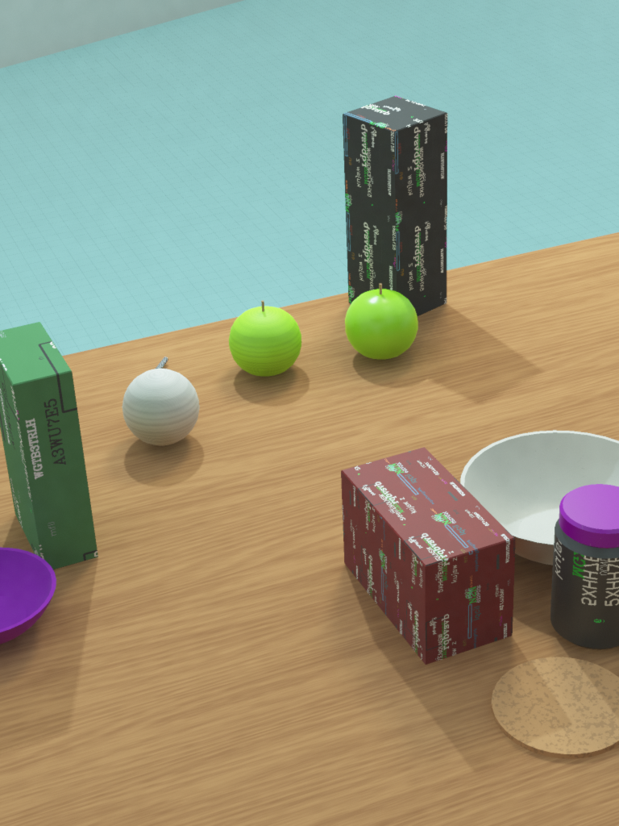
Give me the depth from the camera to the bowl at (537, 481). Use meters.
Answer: 1.18
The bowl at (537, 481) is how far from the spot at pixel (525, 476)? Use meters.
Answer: 0.01
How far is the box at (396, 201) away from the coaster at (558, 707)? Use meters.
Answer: 0.57
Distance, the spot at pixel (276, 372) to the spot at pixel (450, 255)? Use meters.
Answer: 2.17
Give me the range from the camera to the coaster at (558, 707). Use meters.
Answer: 0.98
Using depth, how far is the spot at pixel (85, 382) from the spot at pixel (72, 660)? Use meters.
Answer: 0.39
